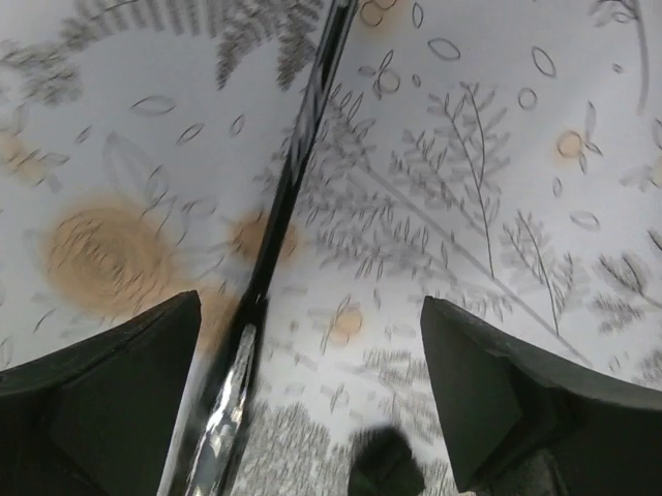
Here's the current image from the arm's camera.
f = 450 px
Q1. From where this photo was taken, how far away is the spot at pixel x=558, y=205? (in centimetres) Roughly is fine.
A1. 16 centimetres

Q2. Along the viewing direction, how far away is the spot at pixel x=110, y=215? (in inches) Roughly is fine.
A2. 6 inches

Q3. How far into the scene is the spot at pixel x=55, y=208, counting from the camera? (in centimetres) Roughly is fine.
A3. 14 centimetres

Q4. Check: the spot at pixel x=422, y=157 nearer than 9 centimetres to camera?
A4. no

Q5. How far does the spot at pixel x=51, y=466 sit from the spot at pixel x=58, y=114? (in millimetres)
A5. 107 millimetres

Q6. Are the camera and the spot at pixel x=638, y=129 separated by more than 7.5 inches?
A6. no

